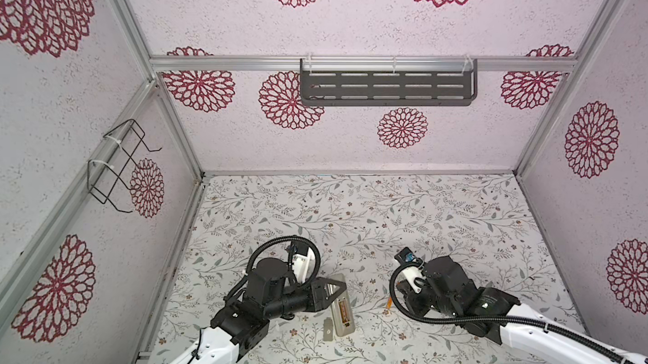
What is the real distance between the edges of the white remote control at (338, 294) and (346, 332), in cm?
8.3
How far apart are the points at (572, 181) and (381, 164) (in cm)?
60.3
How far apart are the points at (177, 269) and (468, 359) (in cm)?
83.7
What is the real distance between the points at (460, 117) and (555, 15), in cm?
35.1
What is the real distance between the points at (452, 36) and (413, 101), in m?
0.196
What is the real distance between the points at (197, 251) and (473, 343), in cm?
81.6
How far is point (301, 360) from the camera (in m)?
0.830
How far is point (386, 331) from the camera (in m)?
0.873
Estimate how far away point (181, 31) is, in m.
0.894
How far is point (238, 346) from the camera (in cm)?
55.6
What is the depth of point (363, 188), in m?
1.191
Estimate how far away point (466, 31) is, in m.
0.897
